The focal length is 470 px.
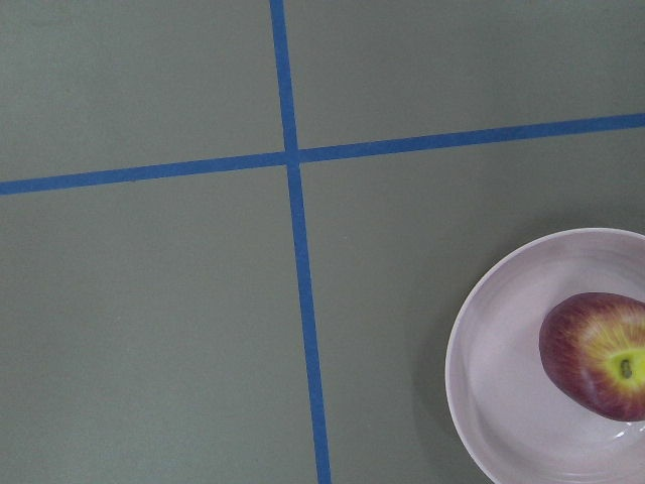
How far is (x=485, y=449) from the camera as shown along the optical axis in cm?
33.1

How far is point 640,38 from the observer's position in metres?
0.336

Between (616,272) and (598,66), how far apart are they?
150mm

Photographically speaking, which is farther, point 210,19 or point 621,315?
point 210,19

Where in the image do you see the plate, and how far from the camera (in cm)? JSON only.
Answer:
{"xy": [494, 388], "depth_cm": 34.2}

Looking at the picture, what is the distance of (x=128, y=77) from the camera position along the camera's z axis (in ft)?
1.177

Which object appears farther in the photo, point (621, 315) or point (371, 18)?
point (371, 18)

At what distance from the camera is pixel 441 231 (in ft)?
1.142

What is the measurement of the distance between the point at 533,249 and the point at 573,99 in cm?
11.8

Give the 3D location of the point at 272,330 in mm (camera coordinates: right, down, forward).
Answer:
(-38, 66, 357)

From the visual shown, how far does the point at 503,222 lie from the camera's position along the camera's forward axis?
345mm

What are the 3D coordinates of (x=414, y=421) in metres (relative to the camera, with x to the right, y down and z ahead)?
(0.069, 0.134, 0.353)

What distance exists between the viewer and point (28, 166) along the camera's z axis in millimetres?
365

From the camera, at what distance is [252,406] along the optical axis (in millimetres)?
359

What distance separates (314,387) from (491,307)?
144mm

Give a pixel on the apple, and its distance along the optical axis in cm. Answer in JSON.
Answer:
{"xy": [597, 353], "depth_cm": 27.3}

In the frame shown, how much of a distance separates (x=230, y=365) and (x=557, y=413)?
245mm

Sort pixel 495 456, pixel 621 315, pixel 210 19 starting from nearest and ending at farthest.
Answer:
pixel 621 315
pixel 495 456
pixel 210 19

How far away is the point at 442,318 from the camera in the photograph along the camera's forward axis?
34.9 cm
